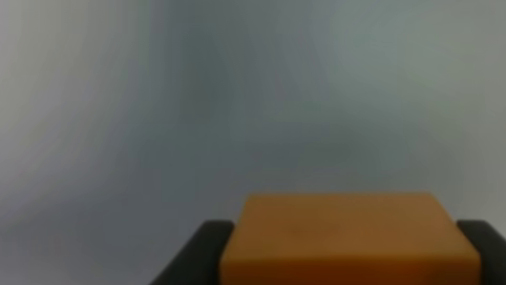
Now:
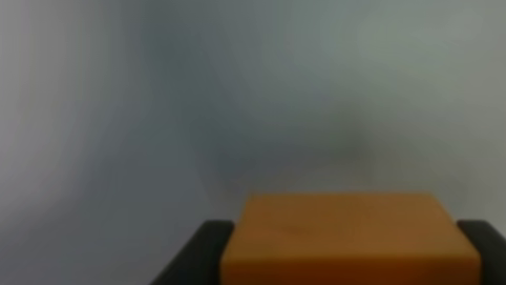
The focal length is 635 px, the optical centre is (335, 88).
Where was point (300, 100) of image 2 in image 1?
[322, 51]
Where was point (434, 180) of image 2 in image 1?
[446, 114]
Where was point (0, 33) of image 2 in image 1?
[67, 11]
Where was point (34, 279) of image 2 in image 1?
[111, 215]
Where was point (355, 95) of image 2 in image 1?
[370, 43]
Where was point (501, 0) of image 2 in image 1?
out of view
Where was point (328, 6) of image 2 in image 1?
out of view
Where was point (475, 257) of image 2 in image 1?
on the gripper
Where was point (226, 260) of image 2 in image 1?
on the gripper
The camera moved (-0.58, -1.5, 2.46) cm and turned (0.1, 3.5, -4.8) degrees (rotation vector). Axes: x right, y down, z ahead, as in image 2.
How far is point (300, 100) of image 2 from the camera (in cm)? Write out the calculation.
In image 1: (322, 51)
Lens distortion: small
Corrected for the turn = (322, 51) rotated by (-0.1, -3.5, 4.8) degrees = (286, 49)
Shift in y = 49 - 100 = -51 px
Pixels from centre = 49 - 88 = -39 px
Depth = (focal length * move down - pixels from centre * move ahead) / shift = (635 * (-1.5) - (-39) * 2.46) / (-51) = (-952.5 - (-95.94)) / (-51) = -856.56 / (-51) = 16.8 cm
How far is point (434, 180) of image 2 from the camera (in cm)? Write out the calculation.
In image 1: (446, 114)
Lens distortion: small
Corrected for the turn = (446, 114) rotated by (-0.1, -3.5, 4.8) degrees = (404, 122)
Shift in y = 122 - 180 = -58 px
Pixels from centre = 122 - 88 = 34 px
Depth = (focal length * move down - pixels from centre * move ahead) / shift = (635 * (-1.5) - 34 * 2.46) / (-58) = (-952.5 - 83.64) / (-58) = -1036.14 / (-58) = 17.9 cm
